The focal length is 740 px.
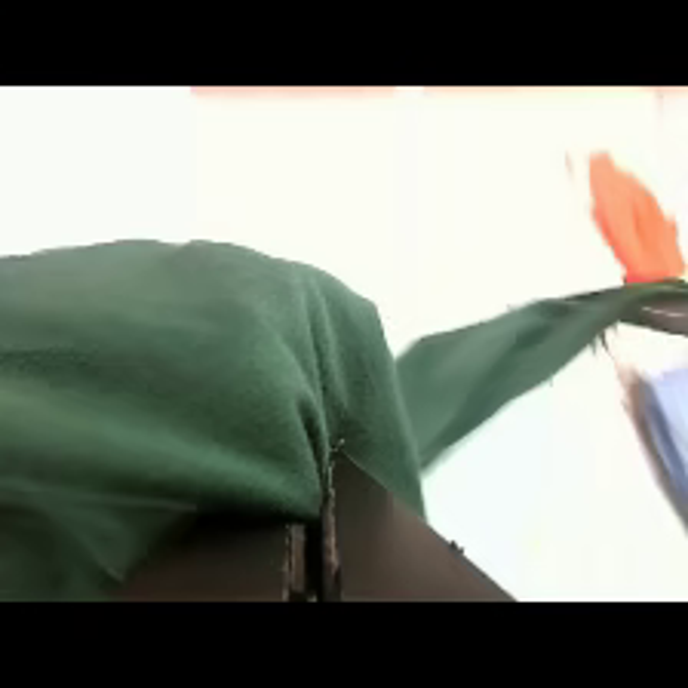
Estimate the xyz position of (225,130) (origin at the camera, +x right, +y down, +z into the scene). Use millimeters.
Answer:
(-91, -216, 706)

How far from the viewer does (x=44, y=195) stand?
0.576m

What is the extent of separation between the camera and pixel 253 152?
711 mm

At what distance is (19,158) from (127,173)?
8.8 centimetres

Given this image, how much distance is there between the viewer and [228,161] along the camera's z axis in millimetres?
691

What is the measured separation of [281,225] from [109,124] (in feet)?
0.569

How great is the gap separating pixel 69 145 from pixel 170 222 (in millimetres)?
101

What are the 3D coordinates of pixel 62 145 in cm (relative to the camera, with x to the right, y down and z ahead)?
(-21.1, -17.2, 60.3)

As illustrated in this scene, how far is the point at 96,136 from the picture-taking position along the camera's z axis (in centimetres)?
62.7

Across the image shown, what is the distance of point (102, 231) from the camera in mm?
594

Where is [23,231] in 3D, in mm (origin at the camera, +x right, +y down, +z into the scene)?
(-224, -93, 554)

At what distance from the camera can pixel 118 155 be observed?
0.632 meters

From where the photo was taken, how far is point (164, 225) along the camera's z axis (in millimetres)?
626

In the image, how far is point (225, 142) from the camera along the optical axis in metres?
0.700

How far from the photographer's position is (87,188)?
1.972 feet
